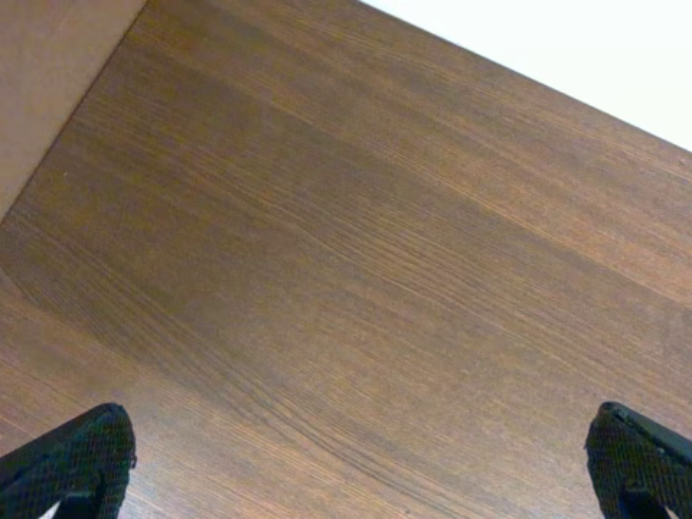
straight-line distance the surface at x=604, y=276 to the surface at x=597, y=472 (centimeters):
39.6
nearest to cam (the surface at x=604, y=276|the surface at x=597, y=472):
surface at x=597, y=472
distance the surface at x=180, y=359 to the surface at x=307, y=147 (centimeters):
23.4
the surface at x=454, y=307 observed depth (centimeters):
43.3
